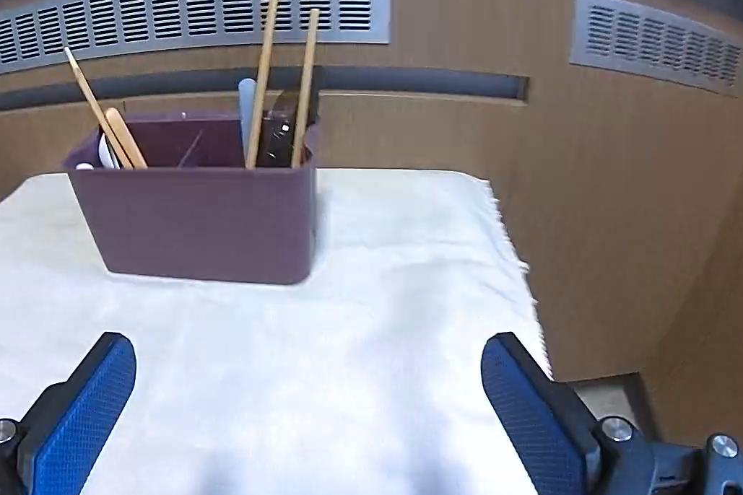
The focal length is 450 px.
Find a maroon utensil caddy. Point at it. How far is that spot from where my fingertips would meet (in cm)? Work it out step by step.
Where the fingertips would meet: at (311, 332), depth ≈ 12.9 cm
Maroon utensil caddy: at (196, 216), depth ≈ 30.1 cm
Forward = object depth - fingertip depth = 30.1 - 12.9 = 17.2 cm
Right of the fingertips ≈ -7.8 cm
Down from the fingertips ≈ -3.2 cm
Straight-line distance = √(forward² + right² + down²) = √(17.2² + (-7.8)² + (-3.2)²) = 19.2 cm
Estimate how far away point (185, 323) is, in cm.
30.2
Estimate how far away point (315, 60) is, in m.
0.417
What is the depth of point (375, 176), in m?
0.456
